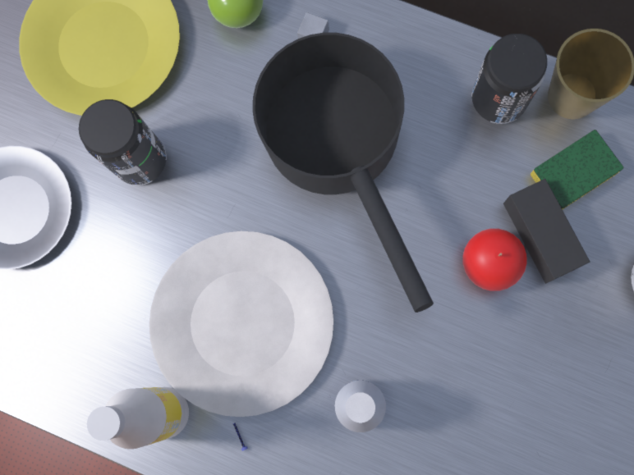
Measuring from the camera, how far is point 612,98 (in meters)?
0.904

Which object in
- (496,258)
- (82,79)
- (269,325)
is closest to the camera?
(496,258)

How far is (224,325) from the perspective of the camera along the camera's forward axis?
3.222 ft

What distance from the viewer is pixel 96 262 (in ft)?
3.304

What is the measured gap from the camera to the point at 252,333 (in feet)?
3.211

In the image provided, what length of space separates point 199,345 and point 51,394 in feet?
0.608

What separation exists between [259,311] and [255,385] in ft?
0.286

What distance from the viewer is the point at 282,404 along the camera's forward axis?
94.9 centimetres

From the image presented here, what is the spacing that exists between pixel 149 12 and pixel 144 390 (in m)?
0.487

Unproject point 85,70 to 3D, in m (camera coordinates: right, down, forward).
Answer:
(-0.290, -0.210, 1.045)

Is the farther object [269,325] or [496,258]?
[269,325]

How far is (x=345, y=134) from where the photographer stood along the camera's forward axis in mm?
1013

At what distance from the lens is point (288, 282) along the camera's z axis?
38.68 inches

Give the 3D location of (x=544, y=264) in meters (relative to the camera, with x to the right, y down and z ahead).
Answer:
(0.258, 0.031, 0.941)

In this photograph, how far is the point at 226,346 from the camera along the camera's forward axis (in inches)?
38.49

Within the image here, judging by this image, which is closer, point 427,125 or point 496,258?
point 496,258

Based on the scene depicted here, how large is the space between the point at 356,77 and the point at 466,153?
16.6cm
